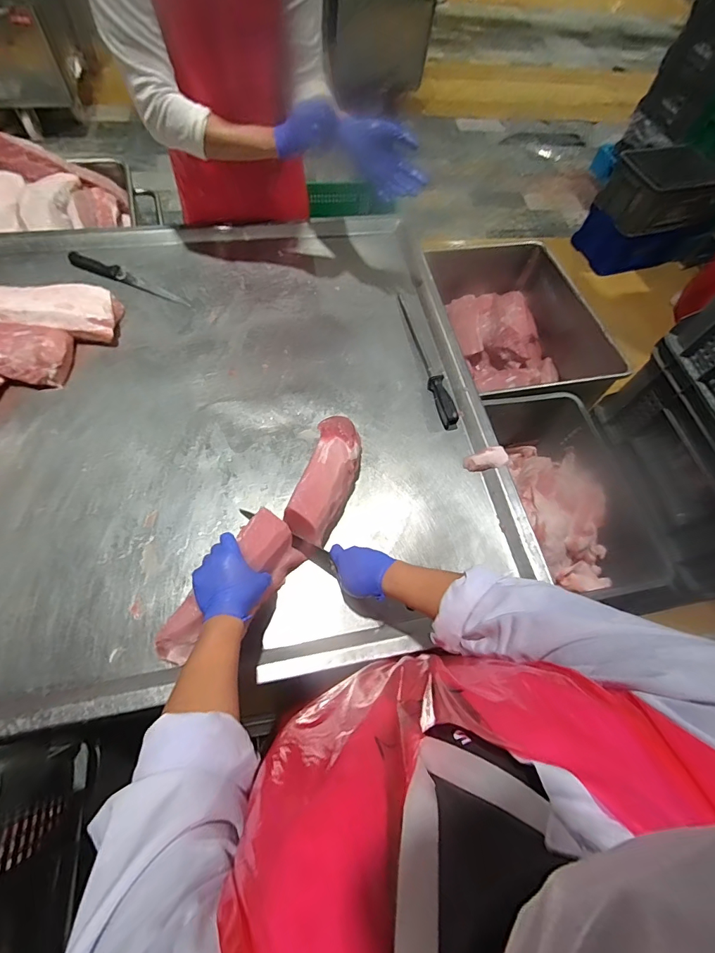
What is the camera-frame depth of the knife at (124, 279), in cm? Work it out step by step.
Edges: (68, 257), (191, 303)
Physical size across the view ≈ 32.6 cm
Size in pixels = √((191 - 68)² + (303 - 257)²) = 131 px
Focal length ≈ 420 px
Distance from the camera = focal length × physical size / size in pixels = 420 × 32.6 / 131 = 104.5 cm
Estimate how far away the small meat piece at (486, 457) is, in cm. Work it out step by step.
Edges: (463, 465), (508, 455)
Physical size across the view ≈ 9.3 cm
Size in pixels = √((508 - 463)² + (465 - 455)²) = 46 px
Distance from the camera = focal length × physical size / size in pixels = 420 × 9.3 / 46 = 84.9 cm
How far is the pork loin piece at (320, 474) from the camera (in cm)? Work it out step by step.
Edges: (350, 420), (303, 541)
Physical size across the view ≈ 24.2 cm
Size in pixels = √((350 - 303)² + (541 - 420)²) = 130 px
Distance from the camera = focal length × physical size / size in pixels = 420 × 24.2 / 130 = 78.2 cm
